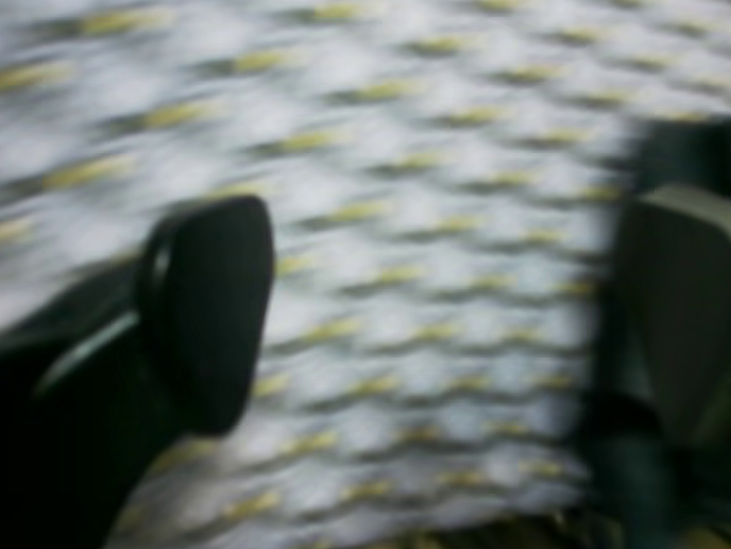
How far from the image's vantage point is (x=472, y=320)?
21.4 cm

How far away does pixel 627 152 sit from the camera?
0.225 meters

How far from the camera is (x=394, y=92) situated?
7.49 inches

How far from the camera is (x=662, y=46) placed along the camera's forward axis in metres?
0.224

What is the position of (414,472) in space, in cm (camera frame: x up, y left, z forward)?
(-7.3, -1.9, 21.4)

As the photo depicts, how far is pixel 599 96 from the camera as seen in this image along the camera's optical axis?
0.217m

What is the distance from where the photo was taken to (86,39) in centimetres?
16.5

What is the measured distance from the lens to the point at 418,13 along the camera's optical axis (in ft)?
0.618

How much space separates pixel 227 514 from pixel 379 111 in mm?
141

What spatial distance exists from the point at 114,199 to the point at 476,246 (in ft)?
0.379

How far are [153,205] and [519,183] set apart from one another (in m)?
0.123

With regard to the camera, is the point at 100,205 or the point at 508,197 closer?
the point at 100,205

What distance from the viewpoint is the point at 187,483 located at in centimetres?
19.3

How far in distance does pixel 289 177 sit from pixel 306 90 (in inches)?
1.06

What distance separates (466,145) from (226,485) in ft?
0.457

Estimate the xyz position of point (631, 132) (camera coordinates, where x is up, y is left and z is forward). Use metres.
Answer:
(0.059, -0.111, 0.225)

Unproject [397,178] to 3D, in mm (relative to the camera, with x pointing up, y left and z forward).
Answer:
(33, -12, 195)

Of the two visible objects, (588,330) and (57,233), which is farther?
(588,330)

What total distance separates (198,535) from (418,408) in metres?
0.082

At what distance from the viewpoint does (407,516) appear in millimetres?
216

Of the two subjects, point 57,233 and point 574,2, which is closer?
point 57,233
